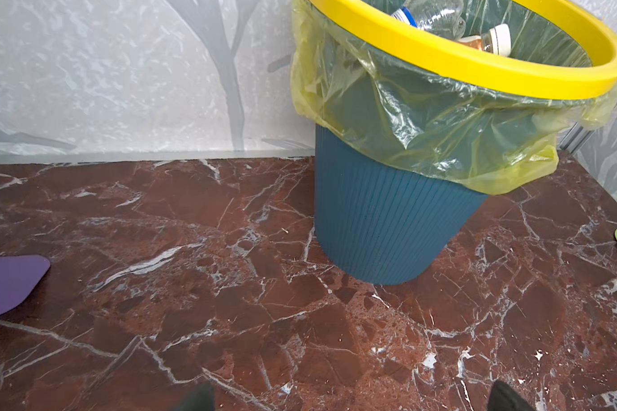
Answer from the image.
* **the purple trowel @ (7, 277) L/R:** Left.
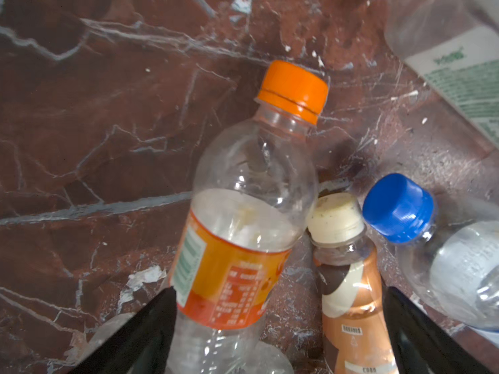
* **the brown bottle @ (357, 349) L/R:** Right.
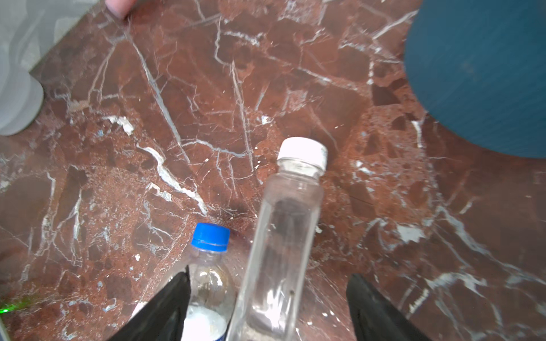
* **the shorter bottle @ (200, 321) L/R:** Left.
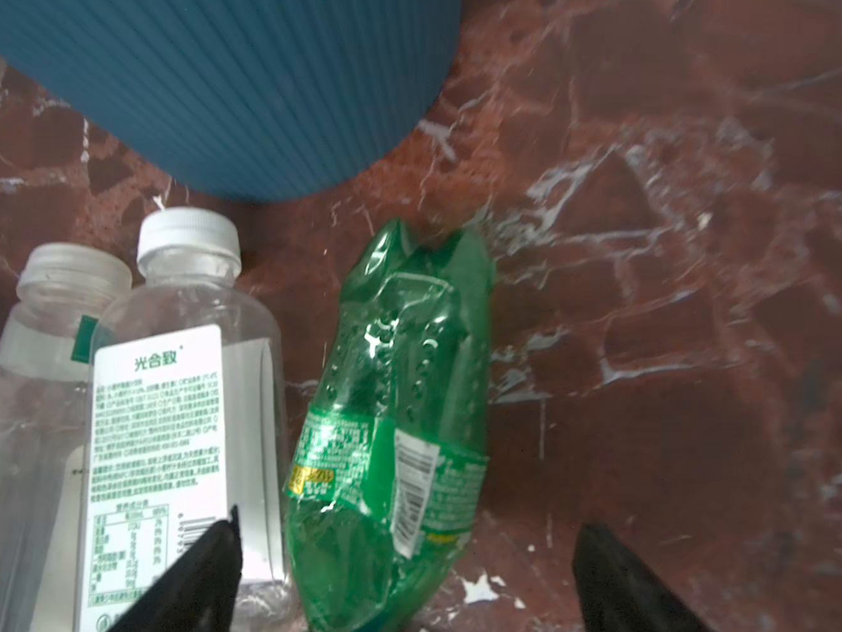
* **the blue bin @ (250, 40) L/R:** Left.
